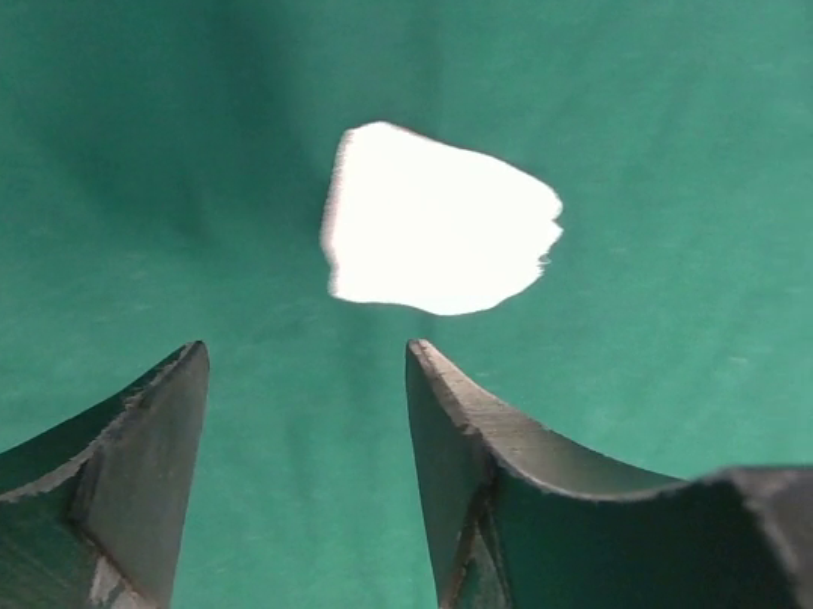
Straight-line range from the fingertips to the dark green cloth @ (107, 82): 84 millimetres.
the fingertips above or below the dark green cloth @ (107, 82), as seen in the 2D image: Below.
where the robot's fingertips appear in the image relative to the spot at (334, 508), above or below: Above.
